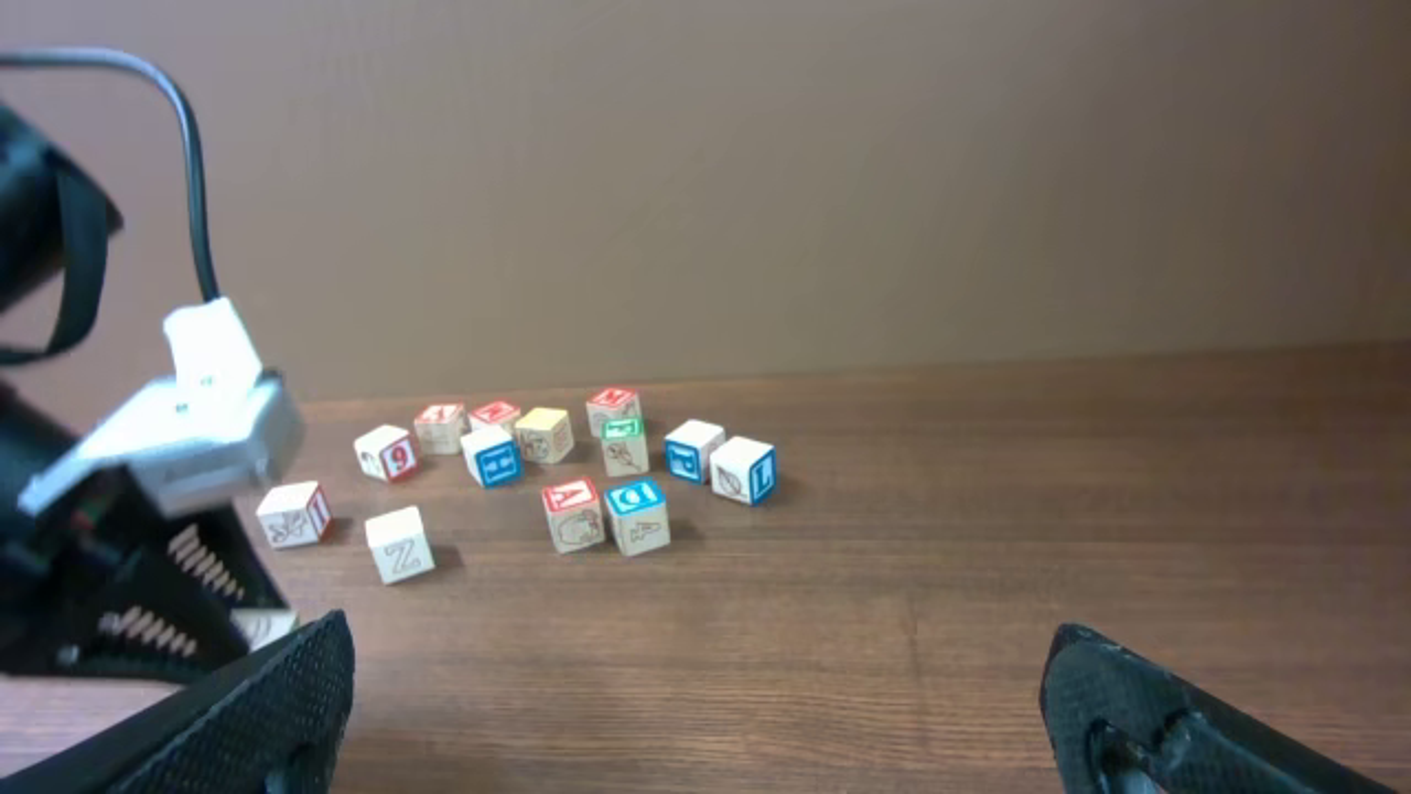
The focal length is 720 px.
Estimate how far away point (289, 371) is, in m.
0.678
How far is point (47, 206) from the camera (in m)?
0.245
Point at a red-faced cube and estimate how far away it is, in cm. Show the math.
Location: (384, 448)
Endpoints: (360, 463), (412, 445)
Size in pixels = √((412 − 360)² + (463 − 445)²) = 55 px
Actual size ≈ 3.9 cm
Depth = focal length × actual size / size in pixels = 720 × 3.9 / 55 = 51.1 cm
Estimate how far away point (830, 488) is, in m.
0.466
